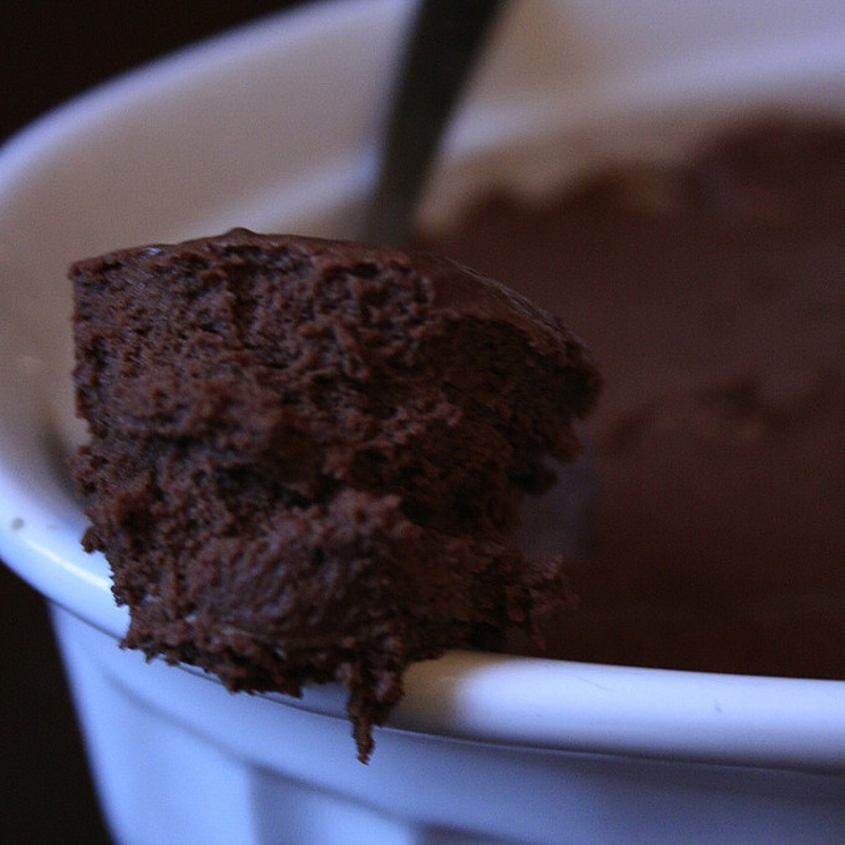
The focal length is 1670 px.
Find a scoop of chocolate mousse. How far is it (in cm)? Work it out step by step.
Location: (317, 456)
Edge pixels: (75, 380), (559, 559)
Span in pixels = sqrt((559 - 75)^2 + (559 - 380)^2) = 516 px
Real span ≈ 4.9 cm
Depth = focal length * real span / span in pixels = 1670 * 4.9 / 516 = 15.9 cm
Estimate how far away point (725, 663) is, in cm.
19.3
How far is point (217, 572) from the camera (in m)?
0.152
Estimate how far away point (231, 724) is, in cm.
17.4
